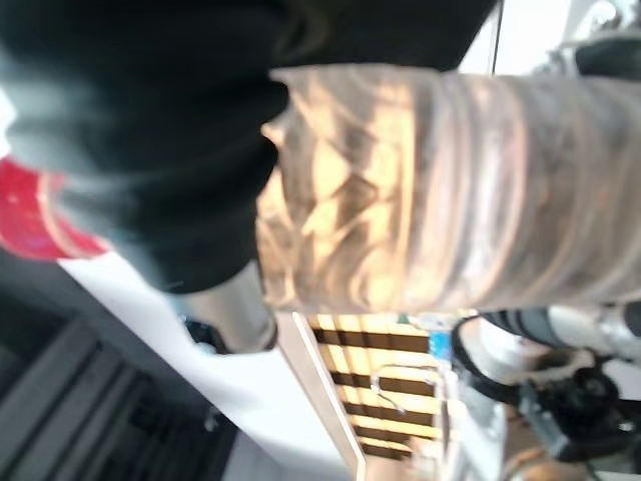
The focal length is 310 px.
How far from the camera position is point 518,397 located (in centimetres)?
24.0

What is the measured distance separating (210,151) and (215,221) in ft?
0.065

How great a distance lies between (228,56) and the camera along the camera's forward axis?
6.7 centimetres

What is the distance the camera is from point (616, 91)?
117 mm

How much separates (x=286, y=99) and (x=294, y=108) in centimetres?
2.5

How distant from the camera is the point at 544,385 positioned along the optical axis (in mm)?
226

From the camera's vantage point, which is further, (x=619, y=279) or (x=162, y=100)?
(x=619, y=279)

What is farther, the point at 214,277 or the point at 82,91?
the point at 214,277

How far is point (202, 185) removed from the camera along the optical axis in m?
0.080

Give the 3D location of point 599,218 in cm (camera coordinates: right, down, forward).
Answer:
(10.6, -1.3, 11.4)

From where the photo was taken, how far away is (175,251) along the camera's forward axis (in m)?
0.091

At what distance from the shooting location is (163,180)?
7.6 cm

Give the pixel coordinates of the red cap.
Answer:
[39,215]

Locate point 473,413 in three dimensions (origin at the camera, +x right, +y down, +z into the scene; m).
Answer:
(0.137, 0.129, 0.260)

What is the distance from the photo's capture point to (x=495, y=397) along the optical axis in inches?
9.72

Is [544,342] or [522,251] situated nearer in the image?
[522,251]

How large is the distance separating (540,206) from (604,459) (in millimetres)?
209

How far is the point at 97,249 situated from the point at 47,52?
0.100 metres
